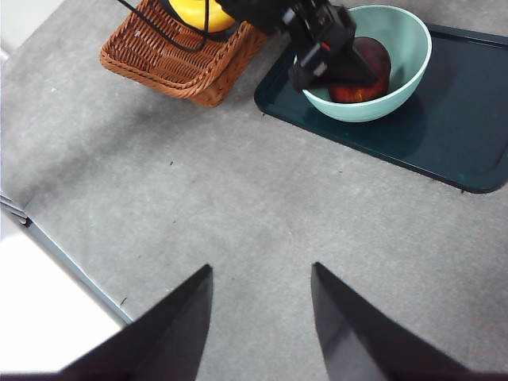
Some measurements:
**Tell me the end-effector-frame translation to the teal bowl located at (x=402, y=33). Measure in mm.**
Right: 133 mm, up: 86 mm, forward: 264 mm.

**Check whether the dark tray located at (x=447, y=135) lies right of the TCP.**
Yes.

**Would moving the gripper 100 mm in its pointing direction leave it still before the dark tray?**
Yes.

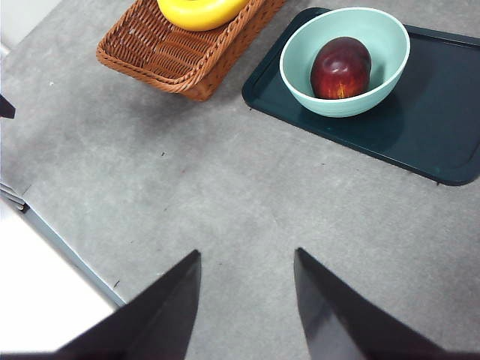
**Tell me the end-effector-frame translation to the teal bowl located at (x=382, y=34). Measure in mm.**
Right: 137 mm, up: 84 mm, forward: 266 mm.

**Check whether the dark tray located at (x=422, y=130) lies right of the TCP.**
Yes.

**Would moving the gripper 100 mm in its pointing direction leave it still before the dark tray?**
Yes.

